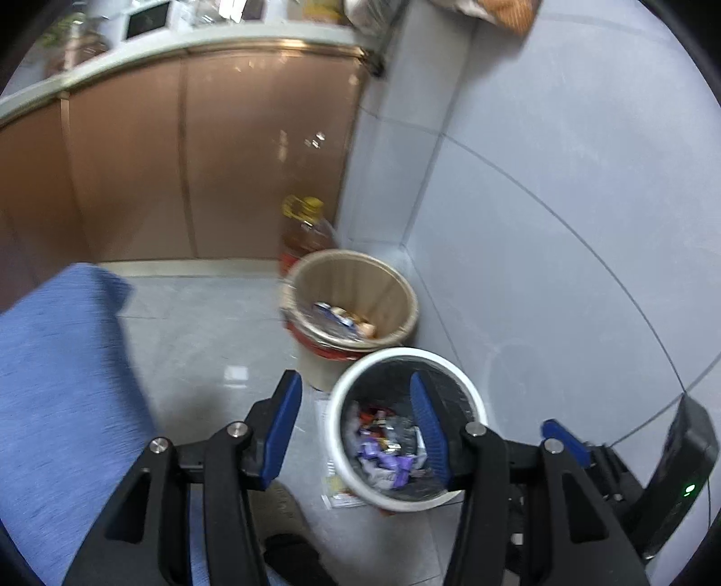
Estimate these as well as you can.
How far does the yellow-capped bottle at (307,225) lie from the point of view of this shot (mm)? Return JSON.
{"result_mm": 703}

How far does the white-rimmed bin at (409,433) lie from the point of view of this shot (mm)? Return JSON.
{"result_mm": 478}

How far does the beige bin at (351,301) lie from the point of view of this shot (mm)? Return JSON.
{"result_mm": 747}

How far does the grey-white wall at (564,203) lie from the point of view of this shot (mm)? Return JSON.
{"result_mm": 247}

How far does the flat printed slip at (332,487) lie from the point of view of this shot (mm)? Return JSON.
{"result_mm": 516}

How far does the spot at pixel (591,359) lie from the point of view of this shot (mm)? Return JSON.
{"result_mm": 218}

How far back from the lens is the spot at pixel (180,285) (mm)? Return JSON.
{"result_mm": 837}

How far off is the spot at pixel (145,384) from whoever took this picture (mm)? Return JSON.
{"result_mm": 575}

